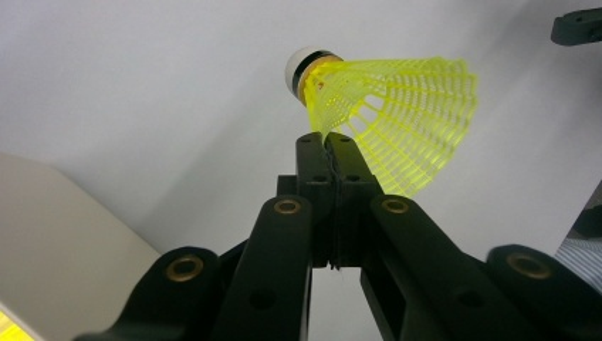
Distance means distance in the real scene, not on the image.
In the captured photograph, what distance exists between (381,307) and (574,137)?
1.020ft

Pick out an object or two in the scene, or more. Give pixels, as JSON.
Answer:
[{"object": "shuttlecock", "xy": [396, 118]}]

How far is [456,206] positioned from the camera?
0.853 ft

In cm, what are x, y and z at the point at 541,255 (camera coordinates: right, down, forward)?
(4.9, 1.7, 6.2)

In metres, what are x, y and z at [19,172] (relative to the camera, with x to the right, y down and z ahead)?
(-0.164, 0.001, 0.178)

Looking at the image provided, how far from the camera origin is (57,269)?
0.125 metres

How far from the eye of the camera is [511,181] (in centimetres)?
26.7

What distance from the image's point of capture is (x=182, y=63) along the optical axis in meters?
0.254

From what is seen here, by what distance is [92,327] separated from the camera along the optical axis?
109 mm

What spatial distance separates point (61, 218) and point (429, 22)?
315mm

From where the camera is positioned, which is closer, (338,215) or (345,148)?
(338,215)

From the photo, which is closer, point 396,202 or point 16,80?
point 396,202

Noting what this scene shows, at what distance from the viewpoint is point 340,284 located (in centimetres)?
24.4

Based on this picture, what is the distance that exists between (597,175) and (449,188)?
0.457 feet

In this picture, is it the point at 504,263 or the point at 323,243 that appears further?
the point at 323,243

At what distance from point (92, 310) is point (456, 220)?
0.833 ft

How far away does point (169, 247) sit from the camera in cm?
23.6

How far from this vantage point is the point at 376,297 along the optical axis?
0.077 metres
